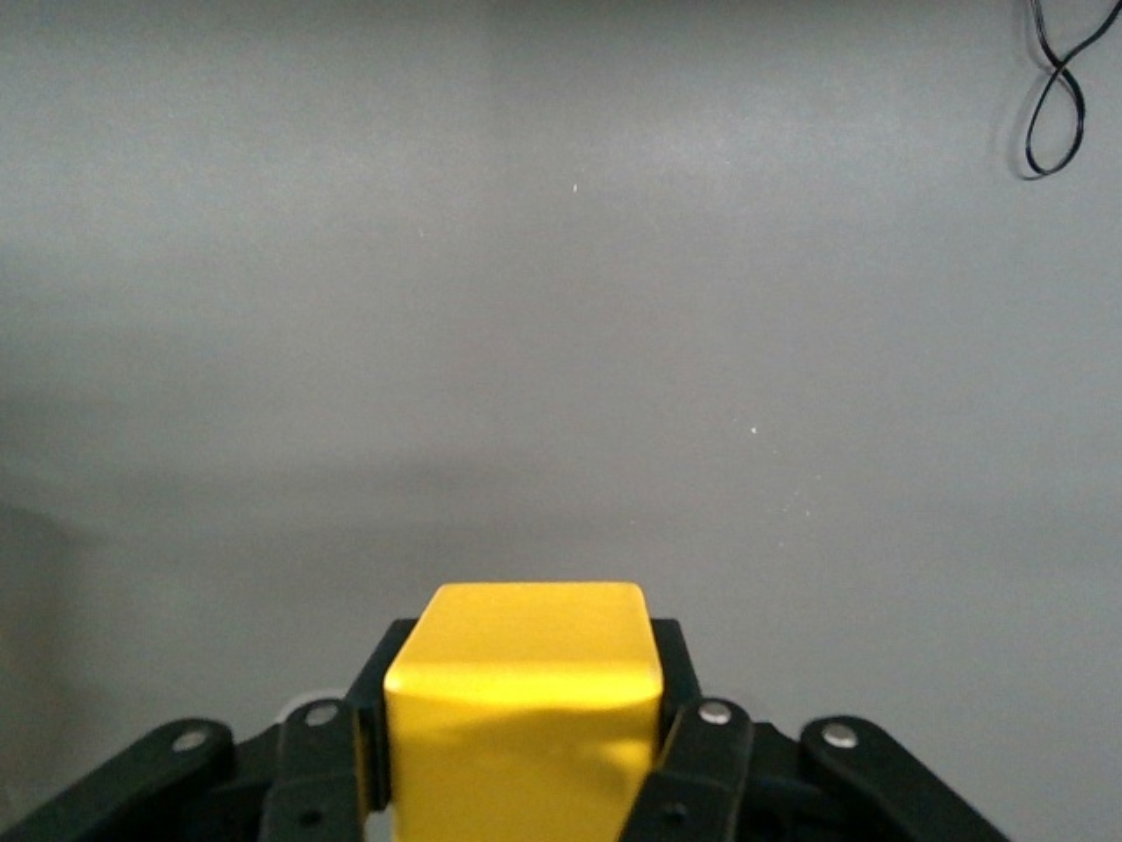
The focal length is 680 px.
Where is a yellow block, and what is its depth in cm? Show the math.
Position in the image: (523, 688)
Endpoints: (388, 712), (656, 712)
Size in the image = 656 - 388 = 268 px
Real size ≈ 4.6 cm
Distance from the camera = focal length × real size / size in the image = 680 × 4.6 / 268 = 11.7 cm
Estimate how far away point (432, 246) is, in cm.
51.9
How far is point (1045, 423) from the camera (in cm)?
53.5
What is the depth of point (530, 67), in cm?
48.8
